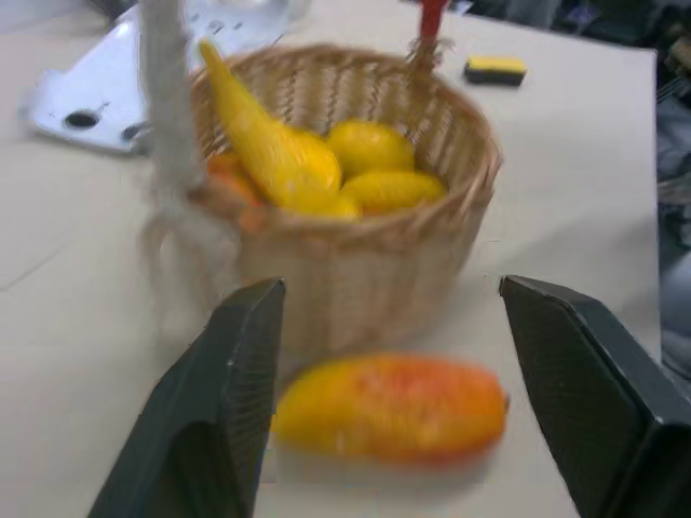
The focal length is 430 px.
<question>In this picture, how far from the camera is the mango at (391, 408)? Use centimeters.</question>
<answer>roughly 19.6 cm</answer>
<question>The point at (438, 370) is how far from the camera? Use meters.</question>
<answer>roughly 0.211 m</answer>
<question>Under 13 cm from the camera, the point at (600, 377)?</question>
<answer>yes</answer>
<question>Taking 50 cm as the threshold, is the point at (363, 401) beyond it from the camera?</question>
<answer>no</answer>
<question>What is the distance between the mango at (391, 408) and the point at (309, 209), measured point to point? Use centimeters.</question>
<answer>roughly 13.2 cm</answer>
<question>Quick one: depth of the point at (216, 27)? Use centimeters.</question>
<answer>roughly 53.4 cm</answer>
